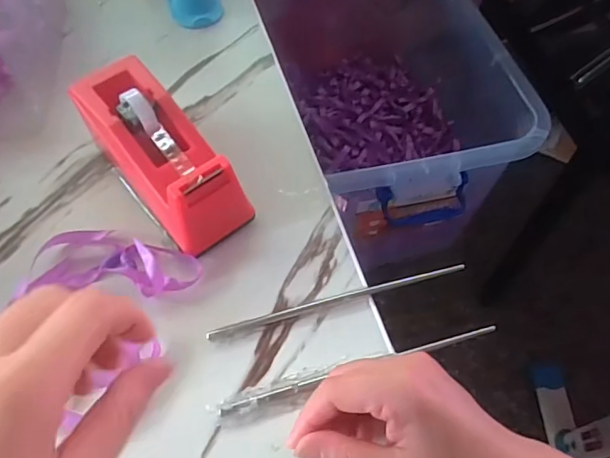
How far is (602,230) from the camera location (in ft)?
3.332

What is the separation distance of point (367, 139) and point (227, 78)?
12.15 inches

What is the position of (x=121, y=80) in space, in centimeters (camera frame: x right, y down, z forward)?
(-13.6, -11.1, 36.9)

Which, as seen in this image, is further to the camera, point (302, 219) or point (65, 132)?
point (65, 132)

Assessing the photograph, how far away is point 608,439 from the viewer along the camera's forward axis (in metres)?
0.759

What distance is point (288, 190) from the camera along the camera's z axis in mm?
397

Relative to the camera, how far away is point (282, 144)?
0.420m

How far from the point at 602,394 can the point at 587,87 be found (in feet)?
2.360

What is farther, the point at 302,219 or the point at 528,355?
the point at 528,355

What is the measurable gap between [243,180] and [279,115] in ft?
0.250

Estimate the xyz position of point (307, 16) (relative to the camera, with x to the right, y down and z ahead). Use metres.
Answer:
(0.004, -0.360, 0.837)

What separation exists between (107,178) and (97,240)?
0.204 feet

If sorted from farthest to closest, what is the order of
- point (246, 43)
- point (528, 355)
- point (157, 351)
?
1. point (528, 355)
2. point (246, 43)
3. point (157, 351)

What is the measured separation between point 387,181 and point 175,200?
0.961 ft

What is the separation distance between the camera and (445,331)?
1063 mm

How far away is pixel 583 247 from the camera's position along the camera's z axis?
104.9cm

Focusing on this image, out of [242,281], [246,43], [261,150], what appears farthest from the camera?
[246,43]

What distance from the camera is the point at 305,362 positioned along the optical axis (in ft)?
1.053

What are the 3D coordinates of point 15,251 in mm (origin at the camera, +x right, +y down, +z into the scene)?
(-217, 17, 370)

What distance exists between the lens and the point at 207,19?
1.637ft

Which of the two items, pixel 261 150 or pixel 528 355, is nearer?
pixel 261 150

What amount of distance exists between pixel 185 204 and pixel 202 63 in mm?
217

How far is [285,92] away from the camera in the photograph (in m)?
0.450
